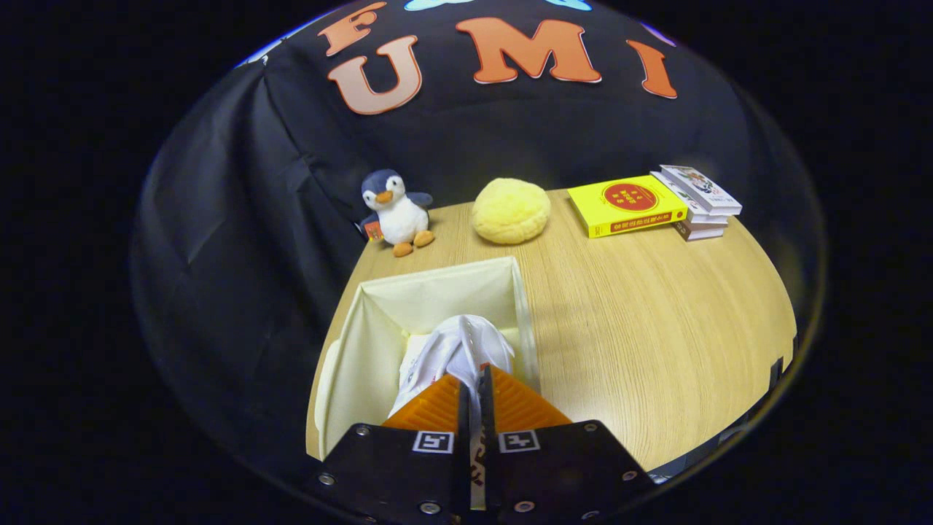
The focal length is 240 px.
[request] When the plush penguin near [396, 211] is spotted before the yellow book near [626, 205] during a straight side-to-side glance across the photo, toward which side, right or left, is the glance moving?
[reply] right
[request] Suppose a camera move to centre the yellow book near [626, 205] is too large. Which side of centre will the yellow book near [626, 205] end up on, left or right?
[reply] left
